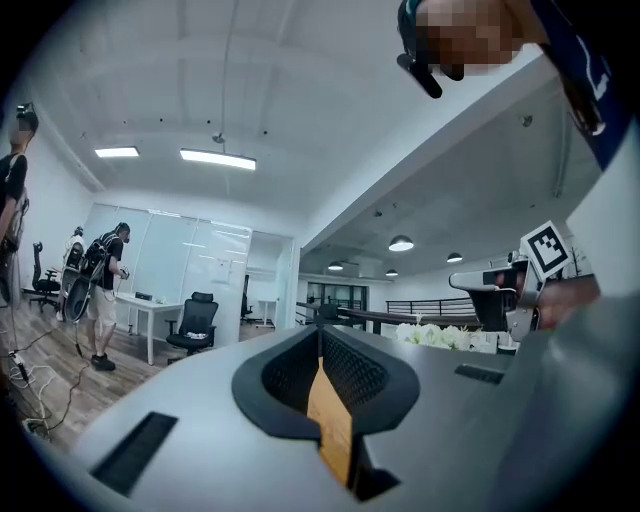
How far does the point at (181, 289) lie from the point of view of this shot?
2.254 m
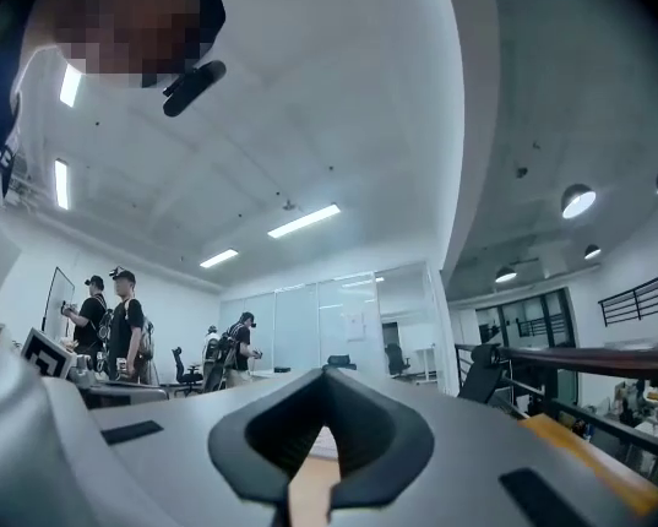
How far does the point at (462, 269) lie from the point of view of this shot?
5.367 m
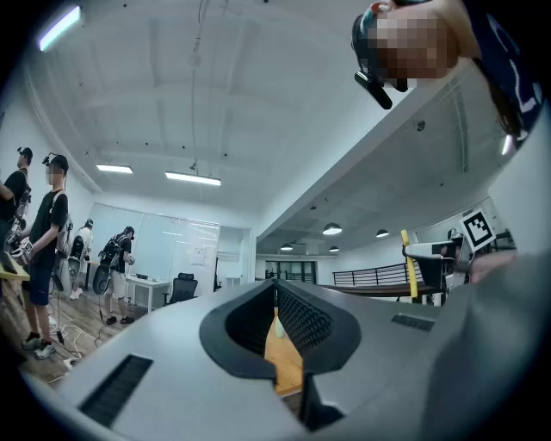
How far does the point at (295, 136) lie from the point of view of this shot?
2.565 m
